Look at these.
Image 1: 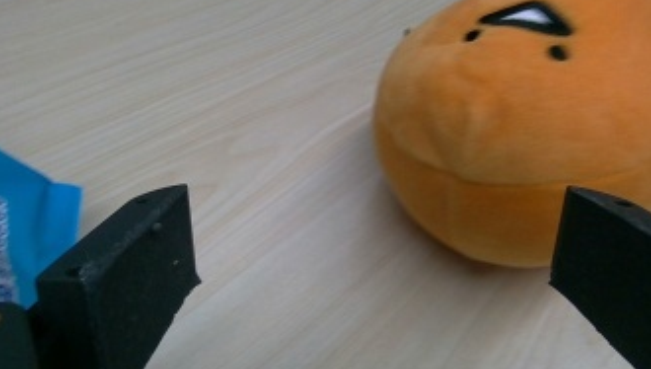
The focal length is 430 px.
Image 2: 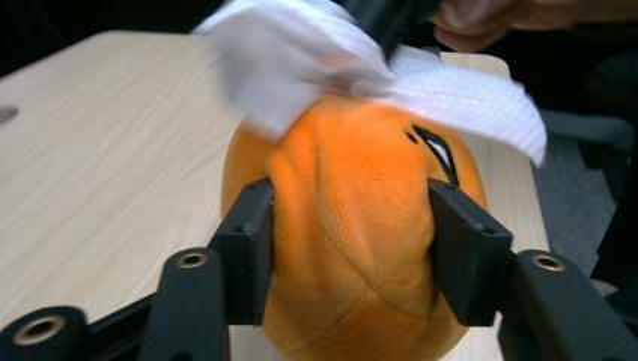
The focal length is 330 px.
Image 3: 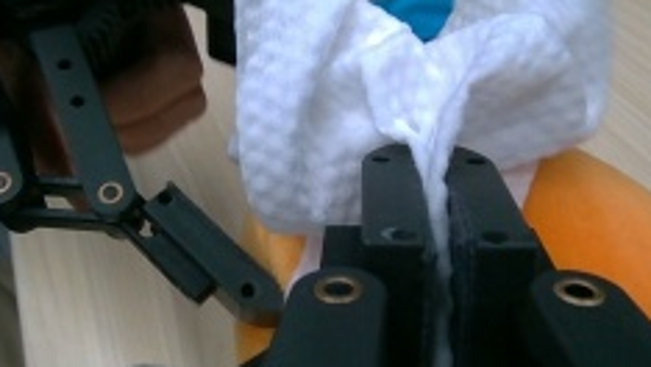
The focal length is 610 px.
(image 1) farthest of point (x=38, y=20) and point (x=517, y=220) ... point (x=38, y=20)
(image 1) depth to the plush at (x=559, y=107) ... 12.7 centimeters
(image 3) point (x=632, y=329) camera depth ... 6.0 centimeters
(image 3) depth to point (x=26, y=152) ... 14.0 centimeters
